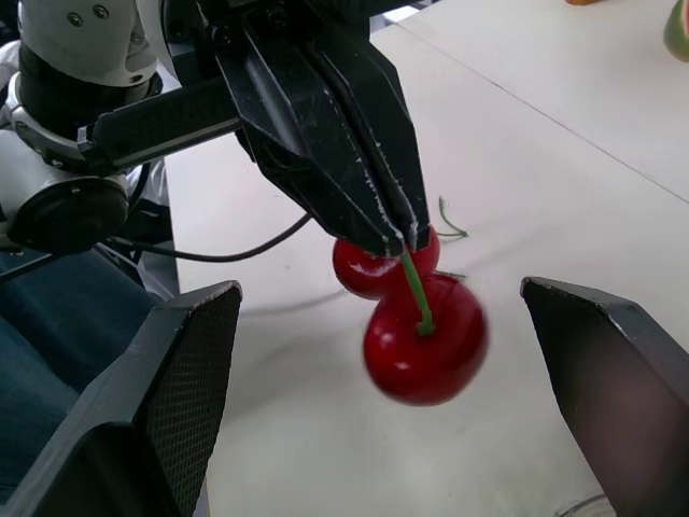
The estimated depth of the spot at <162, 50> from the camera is 4.4 inches.
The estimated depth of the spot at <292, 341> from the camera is 12.6 inches.
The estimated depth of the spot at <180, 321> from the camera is 2.7 inches.
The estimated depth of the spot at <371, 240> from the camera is 3.1 inches.
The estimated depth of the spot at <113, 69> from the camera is 7.8 inches.
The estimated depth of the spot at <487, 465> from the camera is 9.0 inches.
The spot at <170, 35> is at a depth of 4.3 inches.
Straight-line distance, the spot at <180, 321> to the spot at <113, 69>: 7.2 inches.
